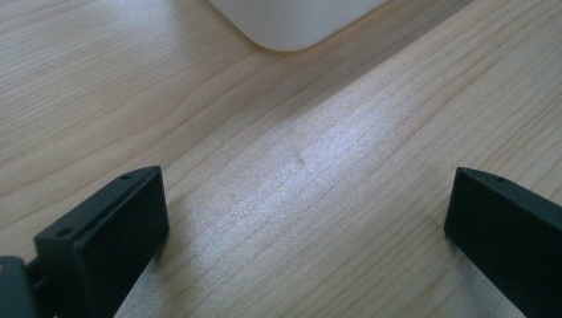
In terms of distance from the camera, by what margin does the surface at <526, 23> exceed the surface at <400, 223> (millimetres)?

43

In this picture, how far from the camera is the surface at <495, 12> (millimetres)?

144

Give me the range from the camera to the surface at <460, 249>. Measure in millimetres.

88

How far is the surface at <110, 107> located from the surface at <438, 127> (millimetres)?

134

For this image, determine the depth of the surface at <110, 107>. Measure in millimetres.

119

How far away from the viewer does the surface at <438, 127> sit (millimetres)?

114

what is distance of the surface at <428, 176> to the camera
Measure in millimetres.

105

